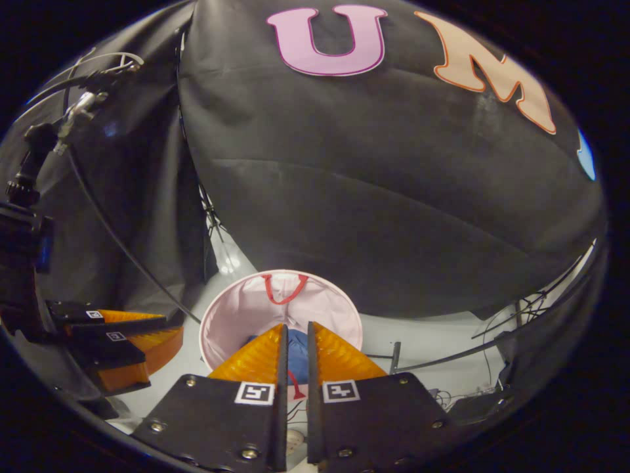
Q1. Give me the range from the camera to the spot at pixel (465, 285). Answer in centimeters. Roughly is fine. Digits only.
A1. 56

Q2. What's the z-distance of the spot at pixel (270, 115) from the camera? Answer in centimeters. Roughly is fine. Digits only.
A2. 44

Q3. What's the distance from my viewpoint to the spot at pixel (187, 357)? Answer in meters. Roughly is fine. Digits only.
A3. 0.71

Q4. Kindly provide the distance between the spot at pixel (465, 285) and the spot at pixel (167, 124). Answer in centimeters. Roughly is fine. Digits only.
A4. 114

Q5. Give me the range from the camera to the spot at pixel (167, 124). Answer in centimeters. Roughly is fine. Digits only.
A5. 45

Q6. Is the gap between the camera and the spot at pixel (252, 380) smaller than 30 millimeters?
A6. no

